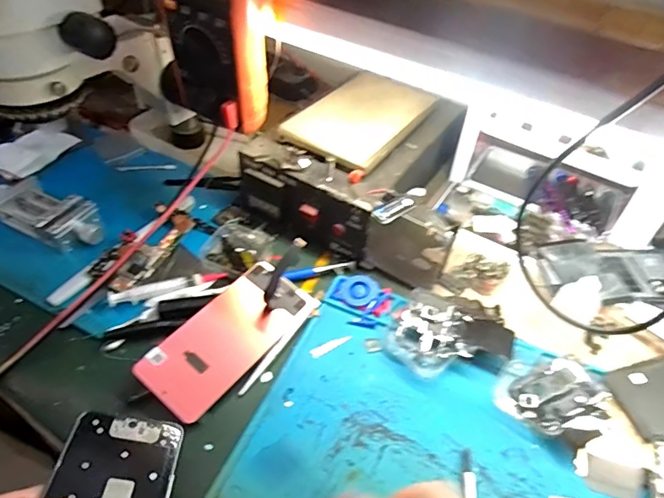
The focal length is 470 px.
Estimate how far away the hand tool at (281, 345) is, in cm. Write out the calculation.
Opposite edges: (317, 299), (242, 396)
Real span across the view ≈ 11.3 cm
Span in the image = √((317 - 242)² + (396 - 299)²) = 123 px
Depth = focal length × real span / span in the image = 470 × 11.3 / 123 = 43.2 cm
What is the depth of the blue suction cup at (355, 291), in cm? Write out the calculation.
Opposite edges: (333, 291), (380, 291)
Real span across the view ≈ 4.8 cm
Span in the image = 380 - 333 = 47 px
Depth = focal length × real span / span in the image = 470 × 4.8 / 47 = 48.0 cm
